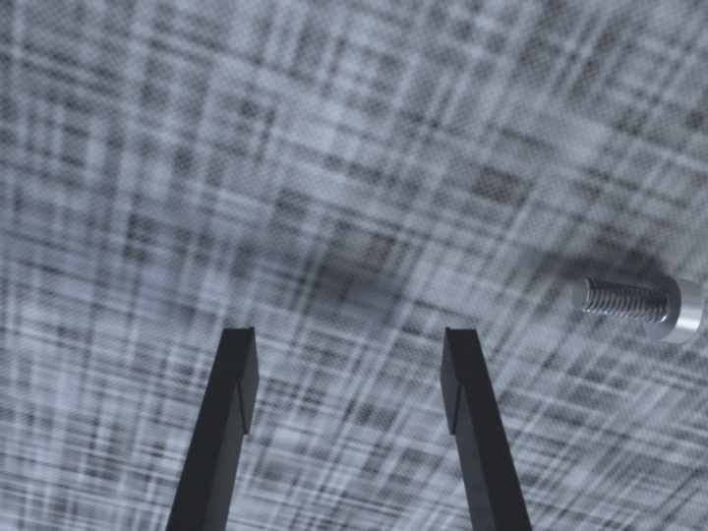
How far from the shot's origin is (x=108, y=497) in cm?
19.6

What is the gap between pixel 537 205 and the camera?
0.137m

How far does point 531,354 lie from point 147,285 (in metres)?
0.100

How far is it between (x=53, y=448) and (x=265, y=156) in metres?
0.118

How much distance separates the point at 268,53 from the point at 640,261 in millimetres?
97

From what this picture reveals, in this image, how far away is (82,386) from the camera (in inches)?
6.69

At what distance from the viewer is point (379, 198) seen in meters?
0.137

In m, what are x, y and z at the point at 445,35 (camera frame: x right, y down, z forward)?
(0.018, -0.044, 0.118)

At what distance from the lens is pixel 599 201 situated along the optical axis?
0.136 m

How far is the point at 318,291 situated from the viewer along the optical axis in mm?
151

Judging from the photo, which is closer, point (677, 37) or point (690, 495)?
point (677, 37)

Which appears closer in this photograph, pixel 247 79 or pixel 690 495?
pixel 247 79

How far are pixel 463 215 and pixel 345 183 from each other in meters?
0.028

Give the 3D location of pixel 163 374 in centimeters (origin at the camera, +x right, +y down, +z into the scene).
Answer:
(-5.2, 3.0, 16.7)

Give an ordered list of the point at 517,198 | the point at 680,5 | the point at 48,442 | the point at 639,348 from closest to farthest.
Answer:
the point at 680,5, the point at 517,198, the point at 639,348, the point at 48,442

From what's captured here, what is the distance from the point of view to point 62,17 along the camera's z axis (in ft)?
0.384

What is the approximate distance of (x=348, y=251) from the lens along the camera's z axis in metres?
0.145
